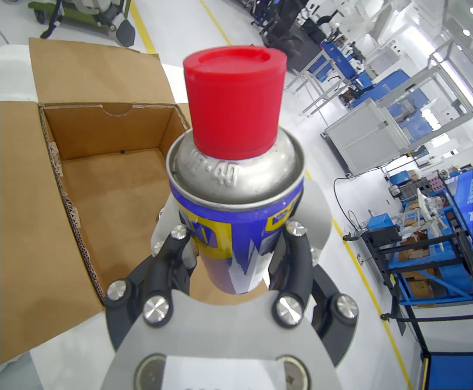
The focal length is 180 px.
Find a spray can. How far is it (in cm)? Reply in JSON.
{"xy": [235, 171], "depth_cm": 6.9}
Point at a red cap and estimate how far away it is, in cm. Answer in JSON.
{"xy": [235, 85], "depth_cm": 5.1}
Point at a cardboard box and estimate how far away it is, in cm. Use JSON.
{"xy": [84, 195], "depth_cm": 34.8}
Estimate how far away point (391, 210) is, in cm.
351.8
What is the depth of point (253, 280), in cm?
12.5
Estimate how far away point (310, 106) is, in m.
2.93
